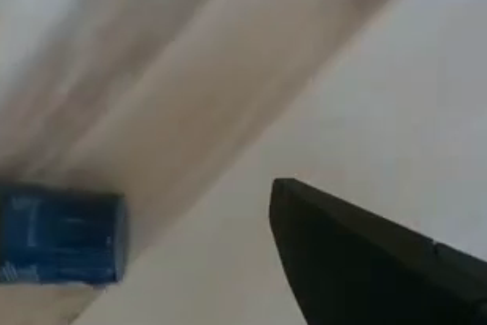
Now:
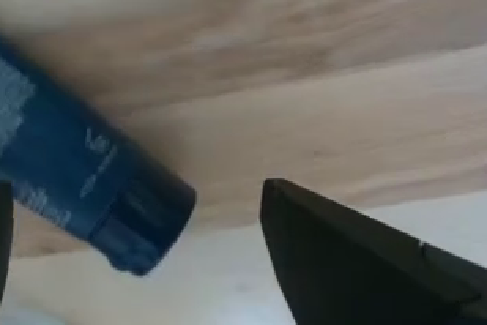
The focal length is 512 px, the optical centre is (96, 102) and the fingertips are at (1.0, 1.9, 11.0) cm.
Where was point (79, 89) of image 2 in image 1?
[6, 176]
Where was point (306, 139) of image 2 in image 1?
[177, 111]
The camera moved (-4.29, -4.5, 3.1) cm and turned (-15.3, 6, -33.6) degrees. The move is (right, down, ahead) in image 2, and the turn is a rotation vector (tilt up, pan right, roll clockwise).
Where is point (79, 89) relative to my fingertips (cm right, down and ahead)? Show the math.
Match in image 1: (6, 176)
Lens distortion: small
Without the rotation = (6, 176) rotated by (15.3, -6, 33.6) degrees = (-36, -34)
Disparity in y = -34 - 89 = -123 px
Pixels from centre = -34 - 102 = -136 px
Depth = (focal length * move down - pixels from centre * move ahead) / disparity = (512 * (-4.5) - (-136) * 3.1) / (-123) = (-2304 - (-421.6)) / (-123) = -1882.4 / (-123) = 15.3 cm
Right of the camera = (x - centre x) * depth / focal length = (79 - 96) * 15.3 / 512 = -0.5 cm
Down from the camera = (y - centre y) * depth / focal length = (89 - 102) * 15.3 / 512 = -0.4 cm
From the fingertips = (right, down, depth) - fingertips = (-0.5, -0.4, 15.3) - (1.0, 1.9, 11.0) = (-1.5, -2.3, 4.3) cm
Would the fingertips close on that exact spot? no
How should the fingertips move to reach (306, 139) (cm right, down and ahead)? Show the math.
Match in image 1: (177, 111)
Lens distortion: small
Without the rotation = (177, 111) rotated by (15.3, -6, 33.6) degrees = (147, 9)
Disparity in x = 147 - 306 = -159 px
Pixels from centre = 147 - 96 = 51 px
Depth = (focal length * move right - pixels from centre * move ahead) / disparity = (512 * (-4.29) - 51 * 3.1) / (-159) = (-2196.48 - 158.1) / (-159) = -2354.58 / (-159) = 14.8 cm
Right of the camera = (x - centre x) * depth / focal length = (306 - 96) * 14.8 / 512 = 6.1 cm
Down from the camera = (y - centre y) * depth / focal length = (139 - 102) * 14.8 / 512 = 1.1 cm
From the fingertips = (right, down, depth) - fingertips = (6.1, 1.1, 14.8) - (1.0, 1.9, 11.0) = (5.1, -0.8, 3.8) cm
Would the fingertips close on that exact spot? no
